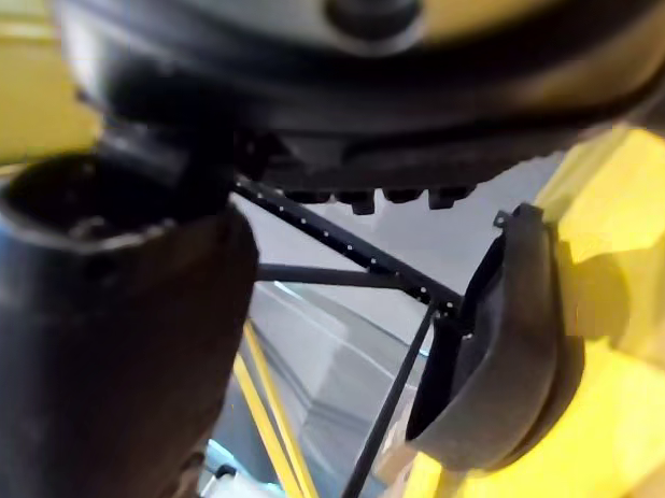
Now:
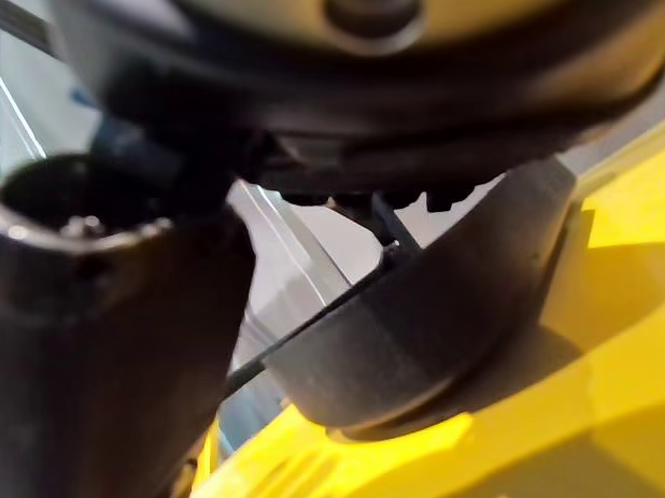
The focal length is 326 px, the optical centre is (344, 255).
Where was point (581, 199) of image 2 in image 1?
[555, 225]
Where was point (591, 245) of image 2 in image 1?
[574, 263]
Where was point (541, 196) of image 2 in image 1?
[528, 244]
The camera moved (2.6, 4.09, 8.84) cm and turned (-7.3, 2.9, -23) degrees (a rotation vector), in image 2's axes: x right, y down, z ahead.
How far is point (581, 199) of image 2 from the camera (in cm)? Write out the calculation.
In image 1: (555, 225)
Lens distortion: small
With the camera's turn undone = (555, 225) rotated by (7.3, -2.9, 23) degrees = (537, 265)
Shift in y = 265 - 199 = 66 px
Pixels from centre = 265 - 255 = 10 px
Depth = (focal length * move down - pixels from centre * move ahead) / shift = (326 * 4.09 - 10 * 8.84) / 66 = (1333.34 - 88.4) / 66 = 1244.94 / 66 = 18.9 cm
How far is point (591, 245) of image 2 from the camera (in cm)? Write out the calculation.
In image 1: (574, 263)
Lens distortion: small
With the camera's turn undone = (574, 263) rotated by (7.3, -2.9, 23) degrees = (536, 305)
Shift in y = 305 - 245 = 60 px
Pixels from centre = 305 - 255 = 50 px
Depth = (focal length * move down - pixels from centre * move ahead) / shift = (326 * 4.09 - 50 * 8.84) / 60 = (1333.34 - 442) / 60 = 891.34 / 60 = 14.9 cm
